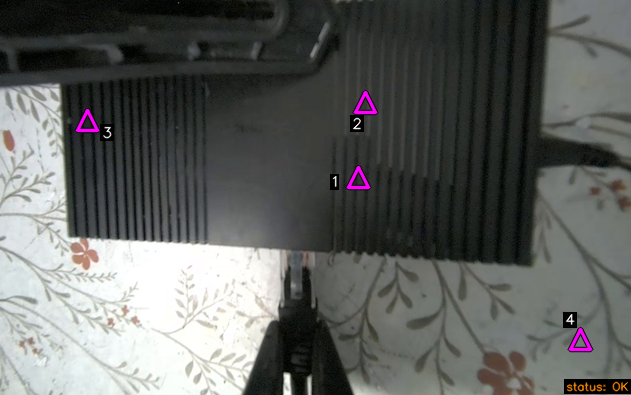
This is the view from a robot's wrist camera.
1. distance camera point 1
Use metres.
0.074 meters
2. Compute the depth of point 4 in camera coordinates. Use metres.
0.097 meters
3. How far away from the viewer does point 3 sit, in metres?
0.076 meters
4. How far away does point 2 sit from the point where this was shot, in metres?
0.073 meters
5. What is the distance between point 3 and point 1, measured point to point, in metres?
0.085 meters
